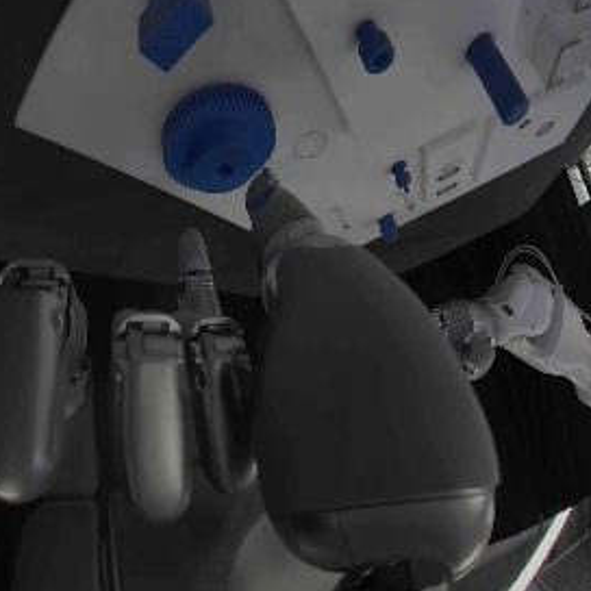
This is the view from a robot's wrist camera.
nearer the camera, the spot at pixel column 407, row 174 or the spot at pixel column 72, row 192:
The spot at pixel column 72, row 192
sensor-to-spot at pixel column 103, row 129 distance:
10.9 centimetres
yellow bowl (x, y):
Not in frame
